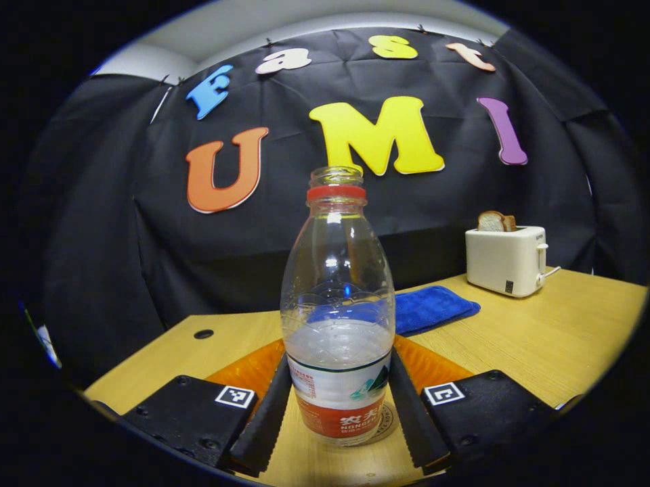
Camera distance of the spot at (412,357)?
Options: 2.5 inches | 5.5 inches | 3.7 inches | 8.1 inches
3.7 inches
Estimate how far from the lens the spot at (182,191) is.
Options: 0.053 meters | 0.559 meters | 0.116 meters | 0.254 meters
0.559 meters
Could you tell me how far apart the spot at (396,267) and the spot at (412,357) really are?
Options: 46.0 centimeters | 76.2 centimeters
46.0 centimeters
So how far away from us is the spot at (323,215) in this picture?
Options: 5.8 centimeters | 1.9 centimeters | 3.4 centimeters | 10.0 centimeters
10.0 centimeters
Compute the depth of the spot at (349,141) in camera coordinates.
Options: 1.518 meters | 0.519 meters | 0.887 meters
0.519 meters
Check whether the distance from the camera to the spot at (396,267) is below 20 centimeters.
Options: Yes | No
No
